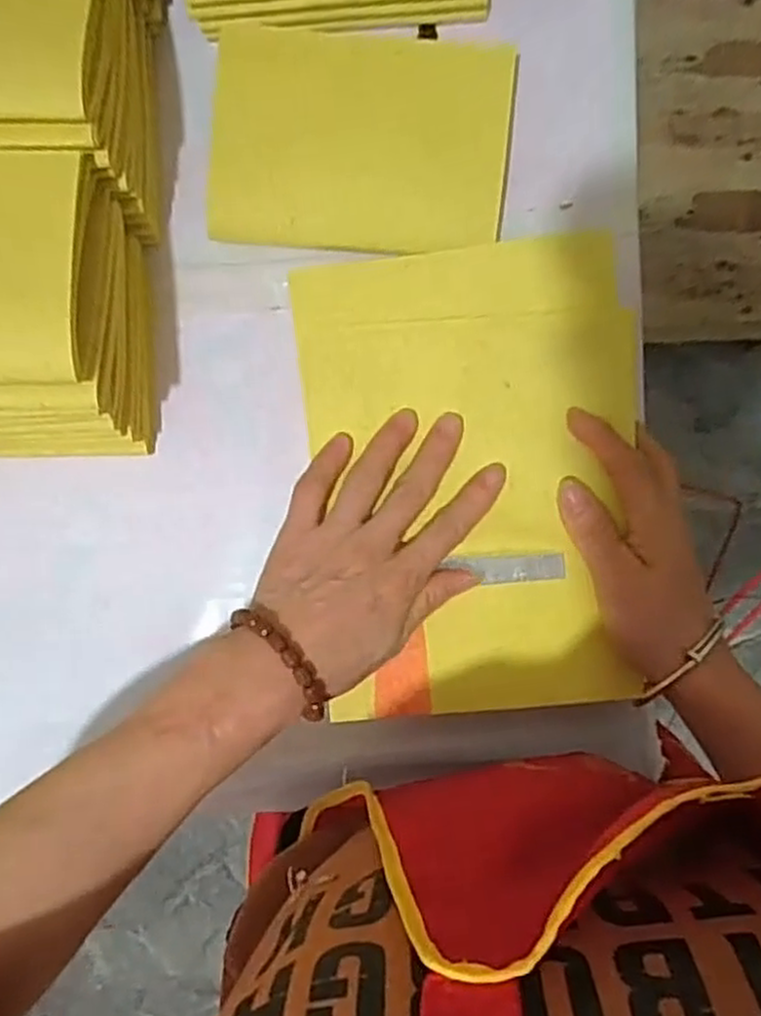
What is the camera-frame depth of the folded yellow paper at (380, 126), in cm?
41.4
